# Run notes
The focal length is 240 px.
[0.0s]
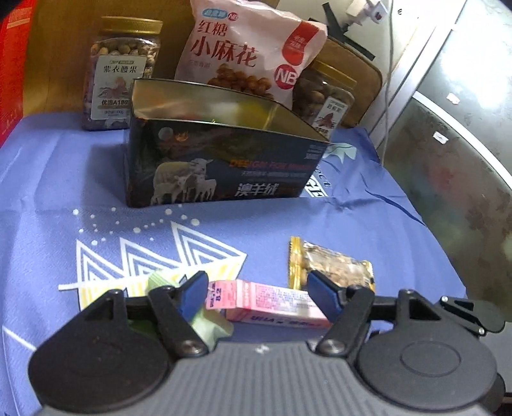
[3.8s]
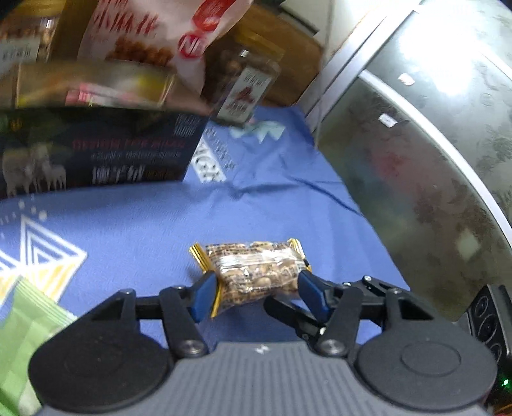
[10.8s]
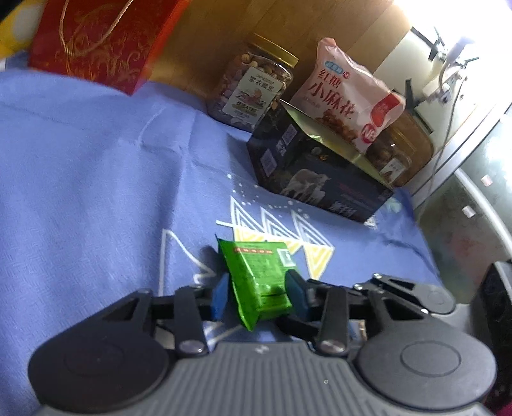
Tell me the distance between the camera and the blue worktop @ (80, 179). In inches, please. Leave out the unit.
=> 5.3
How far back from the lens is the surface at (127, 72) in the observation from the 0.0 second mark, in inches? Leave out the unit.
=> 8.1
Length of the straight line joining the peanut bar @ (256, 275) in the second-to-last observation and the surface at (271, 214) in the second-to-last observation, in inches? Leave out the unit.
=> 5.4
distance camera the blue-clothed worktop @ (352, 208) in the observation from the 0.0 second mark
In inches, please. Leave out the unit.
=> 12.5
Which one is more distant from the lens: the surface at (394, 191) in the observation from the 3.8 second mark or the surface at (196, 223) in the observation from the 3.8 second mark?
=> surface at (394, 191) in the observation from the 3.8 second mark
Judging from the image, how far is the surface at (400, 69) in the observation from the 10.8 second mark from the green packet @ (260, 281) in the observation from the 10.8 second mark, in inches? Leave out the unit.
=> 21.7
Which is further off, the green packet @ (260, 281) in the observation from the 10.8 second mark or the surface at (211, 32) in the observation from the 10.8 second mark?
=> surface at (211, 32) in the observation from the 10.8 second mark
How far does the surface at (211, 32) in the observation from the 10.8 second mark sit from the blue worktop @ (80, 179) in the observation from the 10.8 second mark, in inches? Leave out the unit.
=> 13.5
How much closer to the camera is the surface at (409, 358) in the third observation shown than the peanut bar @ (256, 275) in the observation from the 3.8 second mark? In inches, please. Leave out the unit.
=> 3.7
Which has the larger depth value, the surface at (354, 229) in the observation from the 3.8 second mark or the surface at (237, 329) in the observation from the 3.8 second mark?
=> surface at (354, 229) in the observation from the 3.8 second mark
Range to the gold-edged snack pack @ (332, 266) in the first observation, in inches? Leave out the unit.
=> 8.5
